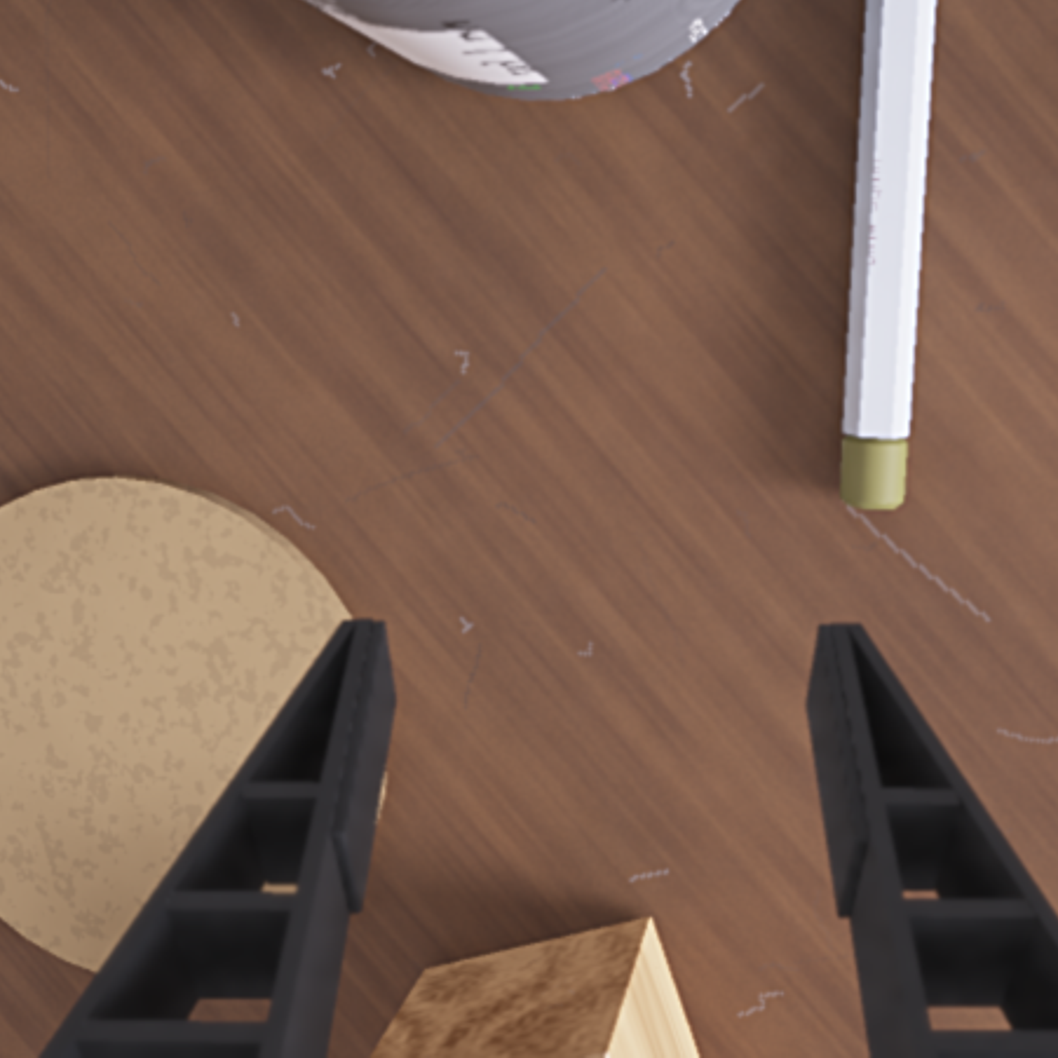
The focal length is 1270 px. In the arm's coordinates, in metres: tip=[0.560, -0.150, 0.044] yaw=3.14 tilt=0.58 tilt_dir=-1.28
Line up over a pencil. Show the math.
Pencil: pixel (887, 216)
Where the gripper would land: (679, 547)
Error right in the picture ≈ 0.030 m
Error up in the picture ≈ 0.050 m
Picture right, in the arm's axes = (cos(yaw), sin(yaw)) = (cos(3.14), sin(3.14)) = (-1.000, 0.002)
Picture up, in the arm's axes = (-sin(yaw), cos(yaw)) = (-0.002, -1.000)
Move = error right × picture right + error up × picture up = 0.030 × (-1.000, 0.002) + 0.050 × (-0.002, -1.000) = (-0.030, -0.050) m
Target = tip + move = (0.560, -0.150) + (-0.030, -0.050) = (0.530, -0.200) m
Distance to move = √((-0.030)² + (-0.050)²) = 0.058 m
Lined up to begin with (within 0.02 m)? 0.058 ≥ 0.02, so no
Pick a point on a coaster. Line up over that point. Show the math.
Coaster: pixel (99, 693)
Where the gripper would land: (679, 547)
Error right in the picture ≈ -0.098 m
Error up in the picture ≈ -0.029 m
Picture right, in the arm's axes = (cos(yaw), sin(yaw)) = (cos(3.14), sin(3.14)) = (-1.000, 0.002)
Picture up, in the arm's axes = (-sin(yaw), cos(yaw)) = (-0.002, -1.000)
Move = error right × picture right + error up × picture up = -0.098 × (-1.000, 0.002) + (-0.029) × (-0.002, -1.000) = (0.098, 0.029) m
Target = tip + move = (0.560, -0.150) + (0.098, 0.029) = (0.658, -0.121) m
Distance to move = √(0.098² + 0.029²) = 0.102 m
Lined up to begin with (within 0.02 m)? 0.102 ≥ 0.02, so no
